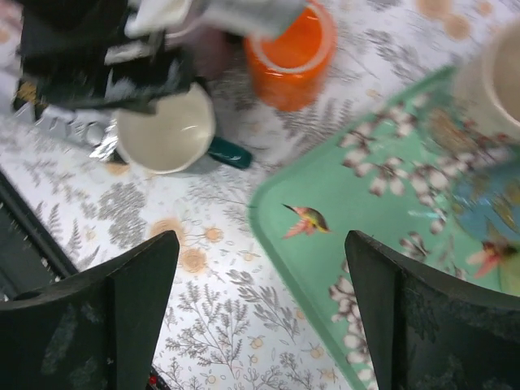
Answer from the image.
With x counting up from the image's left edge, would assigning the cream mug at x=486, y=83's x to the orange-lined mug at x=288, y=65 by mistake give an x that is too small or too large? Answer: Too large.
If I'm looking into the lens and want the cream mug at x=486, y=83 moved next to the orange-lined mug at x=288, y=65, do I move it to my left or right? Answer: Right.
